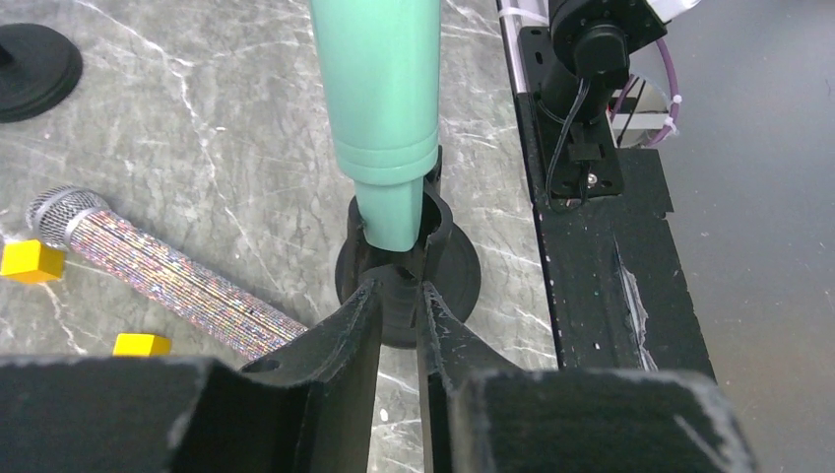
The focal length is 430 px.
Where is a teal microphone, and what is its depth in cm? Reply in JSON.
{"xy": [378, 34], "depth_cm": 10.0}
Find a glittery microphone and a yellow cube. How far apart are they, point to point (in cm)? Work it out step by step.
Glittery microphone: pixel (74, 221), depth ≈ 30.4 cm
Yellow cube: pixel (32, 261), depth ≈ 31.1 cm
Difference across the image ≈ 4.7 cm
Depth difference = 31.1 - 30.4 = 0.7 cm
Straight-line distance = √(difference across the image² + depth difference²) = √(4.7² + 0.7²) = 4.8 cm
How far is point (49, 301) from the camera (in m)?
0.326
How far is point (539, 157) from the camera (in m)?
0.391
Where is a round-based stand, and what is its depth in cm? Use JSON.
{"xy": [41, 64], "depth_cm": 39.2}
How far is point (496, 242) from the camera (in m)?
0.361
